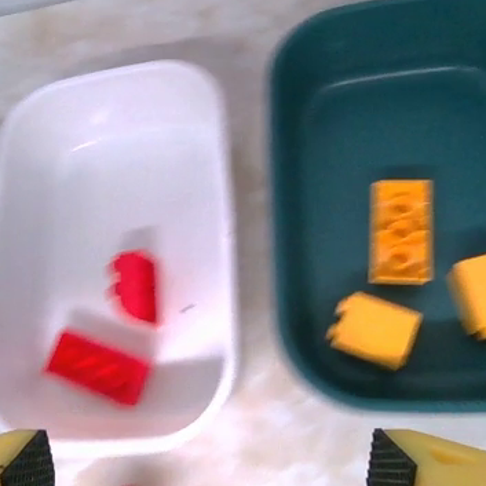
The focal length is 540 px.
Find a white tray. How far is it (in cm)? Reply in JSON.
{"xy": [98, 136], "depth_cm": 41.5}
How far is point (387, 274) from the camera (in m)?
0.326
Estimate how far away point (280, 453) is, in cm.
33.2
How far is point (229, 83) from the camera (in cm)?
42.0
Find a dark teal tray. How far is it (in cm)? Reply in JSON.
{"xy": [430, 68], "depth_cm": 37.1}
